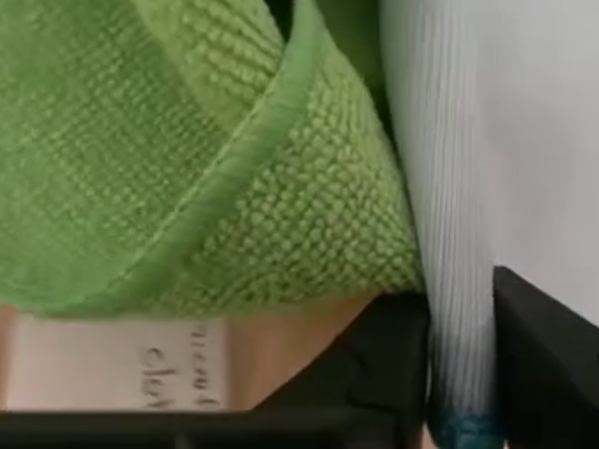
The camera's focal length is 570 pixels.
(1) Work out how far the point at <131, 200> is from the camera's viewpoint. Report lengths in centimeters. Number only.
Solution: 8.7
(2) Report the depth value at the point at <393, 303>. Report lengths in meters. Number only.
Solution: 0.087
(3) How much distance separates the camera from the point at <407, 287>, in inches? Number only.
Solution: 3.5
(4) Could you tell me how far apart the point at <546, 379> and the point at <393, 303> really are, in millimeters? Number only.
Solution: 26
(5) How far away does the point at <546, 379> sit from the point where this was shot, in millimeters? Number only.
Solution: 69
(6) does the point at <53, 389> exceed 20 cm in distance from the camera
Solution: No
